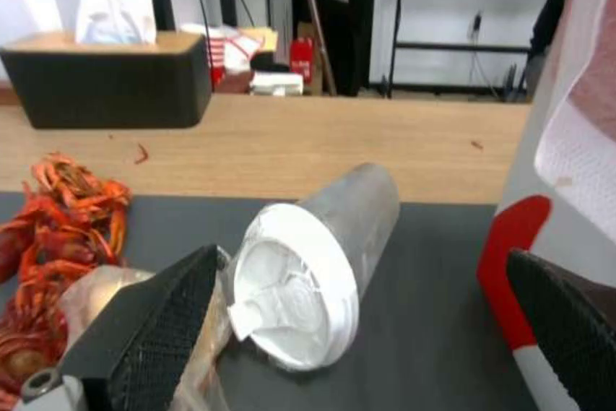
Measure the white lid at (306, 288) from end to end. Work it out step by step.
Real size ≈ 8.4 cm
Edge pixels: (233, 276), (358, 297)
Size in pixels = √((358 - 233)² + (297 - 276)²) = 127 px
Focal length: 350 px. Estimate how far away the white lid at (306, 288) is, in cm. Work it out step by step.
Depth = focal length × real size / size in pixels = 350 × 8.4 / 127 = 23.1 cm
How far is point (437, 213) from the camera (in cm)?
37.9
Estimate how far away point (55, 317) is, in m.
0.244
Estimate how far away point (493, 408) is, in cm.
23.7
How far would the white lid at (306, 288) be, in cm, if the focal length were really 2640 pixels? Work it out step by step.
Depth = focal length × real size / size in pixels = 2640 × 8.4 / 127 = 174.6 cm
